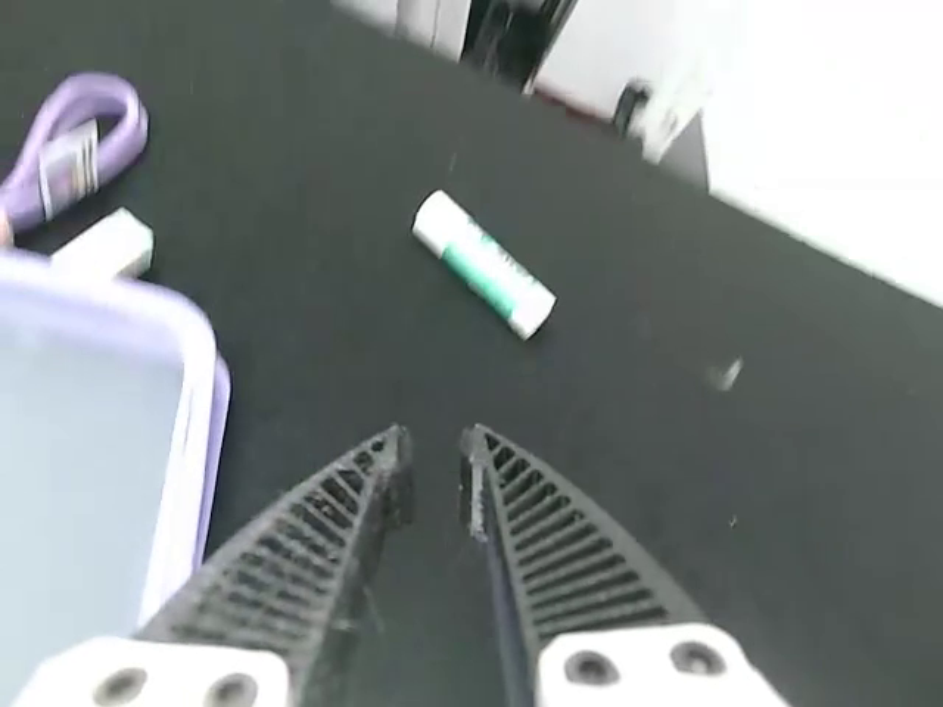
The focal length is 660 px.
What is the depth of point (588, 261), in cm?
36.6
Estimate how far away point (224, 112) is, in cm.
32.8
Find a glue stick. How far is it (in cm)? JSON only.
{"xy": [484, 262], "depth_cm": 31.7}
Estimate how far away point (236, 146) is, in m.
0.319
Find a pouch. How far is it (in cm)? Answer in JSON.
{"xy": [90, 427], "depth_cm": 22.4}
